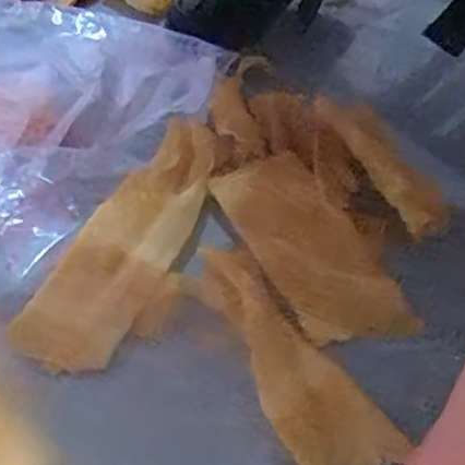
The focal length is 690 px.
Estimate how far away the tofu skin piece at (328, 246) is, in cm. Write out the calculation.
Edge pixels: (256, 160), (384, 335)
Real span ≈ 17.2 cm
Apparent span = √((384 − 256)² + (335 − 160)²) = 217 px
Depth = focal length × real span / apparent span = 690 × 17.2 / 217 = 54.7 cm
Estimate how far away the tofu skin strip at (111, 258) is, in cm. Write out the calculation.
Edge pixels: (212, 131), (39, 362)
Real span ≈ 22.5 cm
Apparent span = √((212 − 39)² + (362 − 131)²) = 289 px
Depth = focal length × real span / apparent span = 690 × 22.5 / 289 = 53.7 cm
